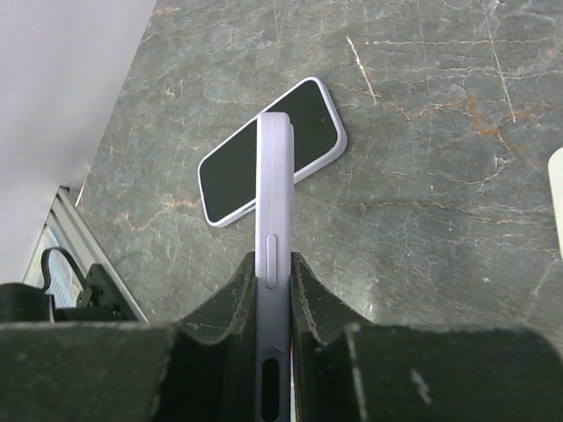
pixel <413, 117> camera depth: 23.1 cm
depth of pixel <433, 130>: 22.2 cm
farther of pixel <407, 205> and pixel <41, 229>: Pixel <41, 229>
